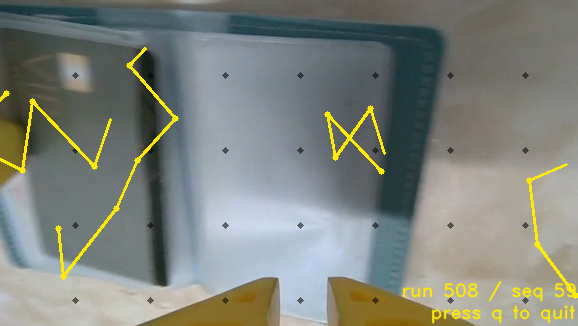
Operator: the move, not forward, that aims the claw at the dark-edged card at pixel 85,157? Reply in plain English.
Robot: Roughly 7.2 centimeters to the left and 1.6 centimeters up.
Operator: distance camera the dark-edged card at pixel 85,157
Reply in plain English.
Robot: Close to 12.5 centimeters.
